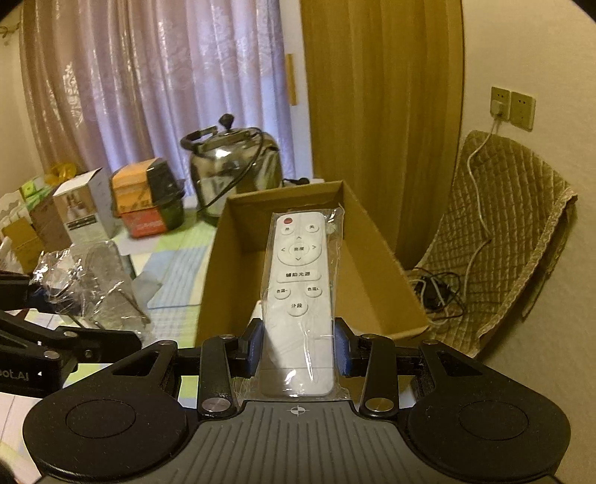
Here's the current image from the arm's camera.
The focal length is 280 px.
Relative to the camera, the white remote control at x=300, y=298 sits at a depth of 5.9 inches.
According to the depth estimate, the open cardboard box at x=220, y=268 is 14.4 inches from the camera.
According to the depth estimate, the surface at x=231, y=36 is 43.4 inches from the camera.
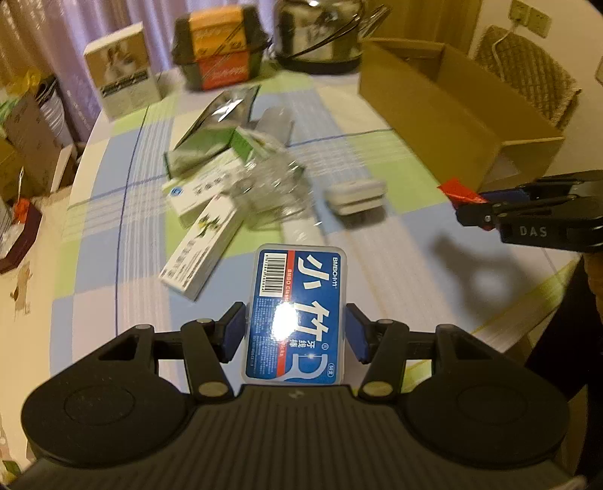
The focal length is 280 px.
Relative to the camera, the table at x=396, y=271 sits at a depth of 11.7 inches.
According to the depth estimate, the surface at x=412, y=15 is 24.7 inches from the camera.
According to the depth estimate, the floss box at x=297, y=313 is 5.6 inches from the camera.
